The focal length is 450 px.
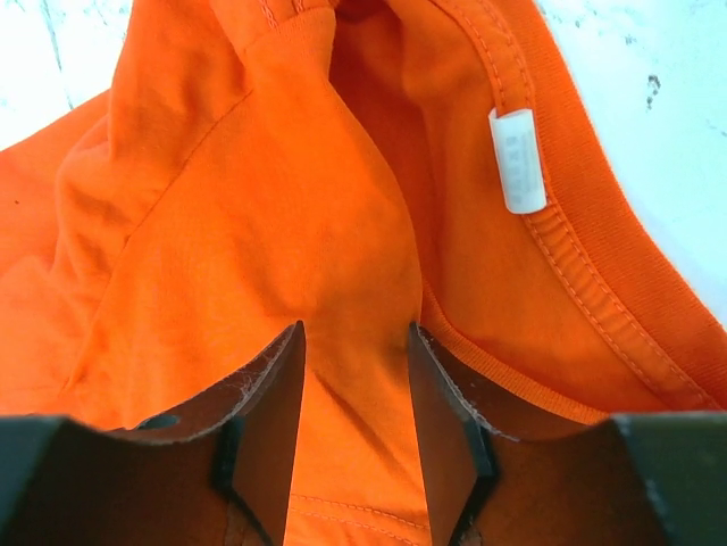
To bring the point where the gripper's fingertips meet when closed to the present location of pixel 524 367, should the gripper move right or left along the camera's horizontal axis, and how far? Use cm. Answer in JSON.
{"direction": "right", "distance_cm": 5.2}

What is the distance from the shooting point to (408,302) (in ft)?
0.456

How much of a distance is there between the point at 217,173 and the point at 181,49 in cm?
3.9

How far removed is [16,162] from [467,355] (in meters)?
0.197

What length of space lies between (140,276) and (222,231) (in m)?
0.041

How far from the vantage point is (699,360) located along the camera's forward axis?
12.2 centimetres

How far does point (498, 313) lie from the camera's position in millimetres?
136

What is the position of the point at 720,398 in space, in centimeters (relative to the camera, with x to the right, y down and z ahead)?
(10.0, 3.5, 12.3)

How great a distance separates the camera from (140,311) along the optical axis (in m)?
0.174

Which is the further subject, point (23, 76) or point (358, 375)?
point (23, 76)

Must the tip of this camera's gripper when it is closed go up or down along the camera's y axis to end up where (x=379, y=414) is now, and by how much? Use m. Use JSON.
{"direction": "down", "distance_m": 0.028}

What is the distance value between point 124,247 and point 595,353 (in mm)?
168

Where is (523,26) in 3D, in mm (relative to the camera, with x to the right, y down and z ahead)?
(43, -67, 118)

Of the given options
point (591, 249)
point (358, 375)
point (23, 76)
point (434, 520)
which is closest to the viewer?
point (434, 520)

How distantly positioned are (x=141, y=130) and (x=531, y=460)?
0.483ft

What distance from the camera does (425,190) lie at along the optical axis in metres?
0.137

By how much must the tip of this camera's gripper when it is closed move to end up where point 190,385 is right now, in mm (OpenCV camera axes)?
(-67, 23, 27)

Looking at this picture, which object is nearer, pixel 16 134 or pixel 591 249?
pixel 591 249

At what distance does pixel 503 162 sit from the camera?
0.393ft

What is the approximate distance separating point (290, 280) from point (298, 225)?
19 millimetres

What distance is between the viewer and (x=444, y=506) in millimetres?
89

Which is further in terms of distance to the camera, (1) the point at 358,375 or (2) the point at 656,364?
(1) the point at 358,375

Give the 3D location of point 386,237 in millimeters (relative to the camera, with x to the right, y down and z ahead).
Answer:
(8, -11, 135)

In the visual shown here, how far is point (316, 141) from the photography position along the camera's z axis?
5.33 inches

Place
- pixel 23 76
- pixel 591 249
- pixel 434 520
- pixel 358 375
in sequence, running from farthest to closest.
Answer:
pixel 23 76
pixel 358 375
pixel 591 249
pixel 434 520

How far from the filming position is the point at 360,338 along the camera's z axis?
14.8 centimetres

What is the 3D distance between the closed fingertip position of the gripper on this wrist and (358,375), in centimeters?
1.5
